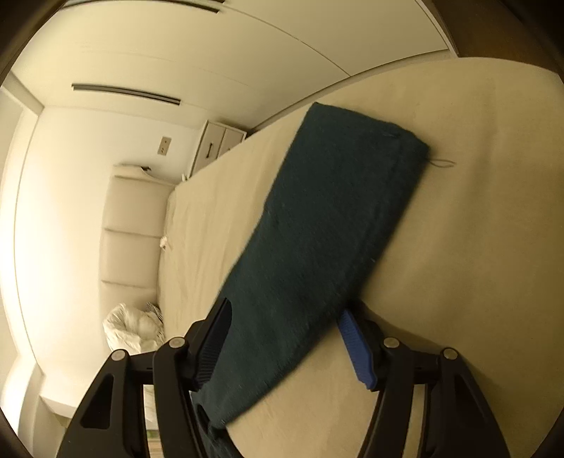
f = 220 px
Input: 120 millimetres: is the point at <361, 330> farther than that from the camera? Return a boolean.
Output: false
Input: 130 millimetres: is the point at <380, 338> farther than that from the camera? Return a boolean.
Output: false
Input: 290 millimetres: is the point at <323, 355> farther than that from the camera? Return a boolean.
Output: false
